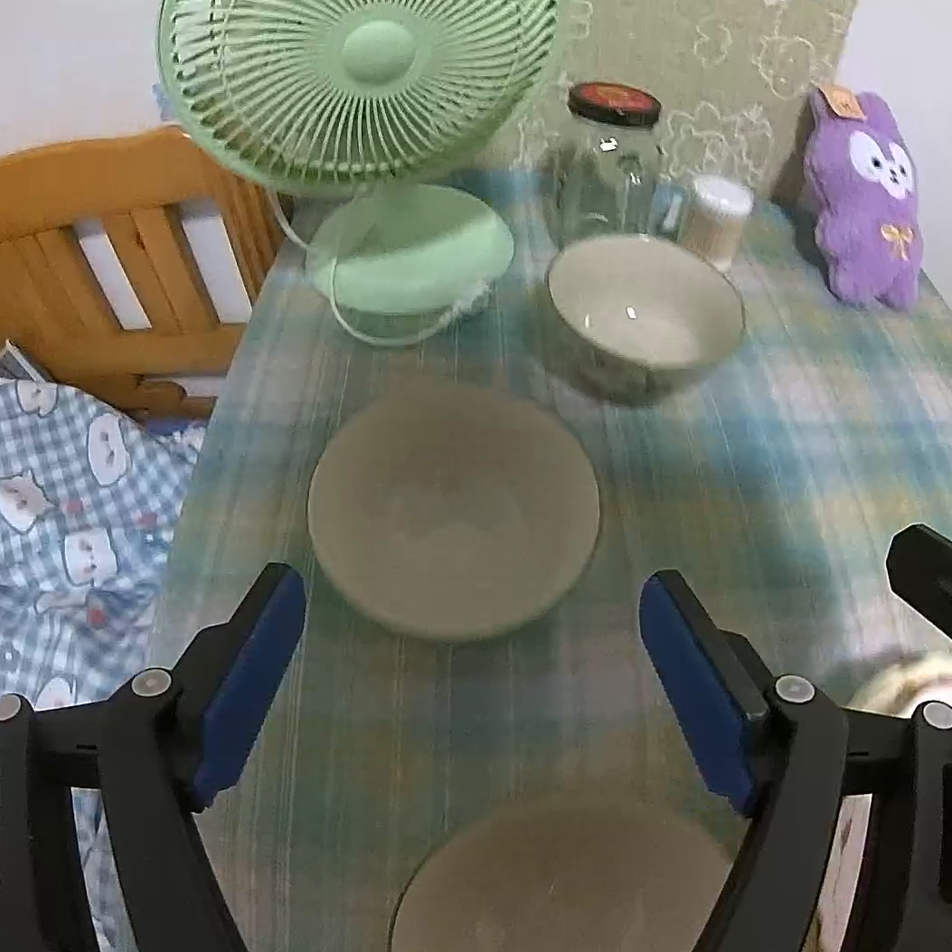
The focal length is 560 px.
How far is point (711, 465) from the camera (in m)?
0.324
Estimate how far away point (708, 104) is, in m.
0.440
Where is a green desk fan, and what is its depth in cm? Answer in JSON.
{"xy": [364, 7], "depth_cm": 19.9}
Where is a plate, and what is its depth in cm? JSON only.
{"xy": [455, 502], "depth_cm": 27.9}
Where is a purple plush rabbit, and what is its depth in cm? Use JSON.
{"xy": [857, 163], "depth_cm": 37.6}
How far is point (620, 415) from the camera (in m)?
0.348
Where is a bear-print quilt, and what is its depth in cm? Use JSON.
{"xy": [73, 505], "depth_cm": 56.5}
